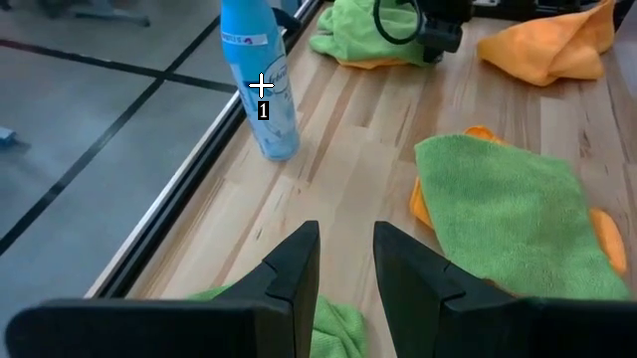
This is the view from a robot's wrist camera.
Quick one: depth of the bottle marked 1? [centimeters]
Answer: 33.5 cm
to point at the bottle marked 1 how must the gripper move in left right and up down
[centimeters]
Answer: 7.3 cm left / 3.6 cm up
